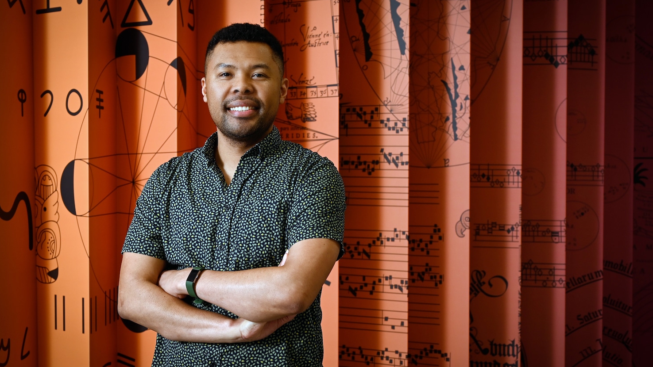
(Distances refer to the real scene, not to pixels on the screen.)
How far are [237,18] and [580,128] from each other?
1.98 metres

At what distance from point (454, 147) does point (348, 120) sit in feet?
1.83

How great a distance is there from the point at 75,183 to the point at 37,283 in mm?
437

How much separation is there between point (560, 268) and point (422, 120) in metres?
1.11

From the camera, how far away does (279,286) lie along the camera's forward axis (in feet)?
2.96

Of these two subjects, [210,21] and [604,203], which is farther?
[604,203]

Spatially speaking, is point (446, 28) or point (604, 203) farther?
point (604, 203)

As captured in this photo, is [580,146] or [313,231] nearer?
[313,231]

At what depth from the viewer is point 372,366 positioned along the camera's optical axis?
2010mm

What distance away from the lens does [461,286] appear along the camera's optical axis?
2.04m

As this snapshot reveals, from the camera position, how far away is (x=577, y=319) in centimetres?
229

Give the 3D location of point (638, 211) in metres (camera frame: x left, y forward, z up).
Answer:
(-1.92, 2.46, -0.17)

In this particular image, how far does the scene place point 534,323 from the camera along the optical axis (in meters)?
2.21

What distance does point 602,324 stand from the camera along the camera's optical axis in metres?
2.30

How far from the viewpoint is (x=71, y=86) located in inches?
62.4

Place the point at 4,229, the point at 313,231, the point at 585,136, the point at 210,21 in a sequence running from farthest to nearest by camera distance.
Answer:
the point at 585,136, the point at 210,21, the point at 4,229, the point at 313,231

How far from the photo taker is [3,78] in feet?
4.75

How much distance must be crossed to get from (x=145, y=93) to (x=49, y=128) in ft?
1.28

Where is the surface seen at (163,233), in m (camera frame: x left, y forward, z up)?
(0.44, 1.09, -0.14)

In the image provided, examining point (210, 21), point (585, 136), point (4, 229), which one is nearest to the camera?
point (4, 229)

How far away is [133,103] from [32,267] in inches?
30.7

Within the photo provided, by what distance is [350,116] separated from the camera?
2.01 m

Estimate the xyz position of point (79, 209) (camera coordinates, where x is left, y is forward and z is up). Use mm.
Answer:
(990, 1595, -105)
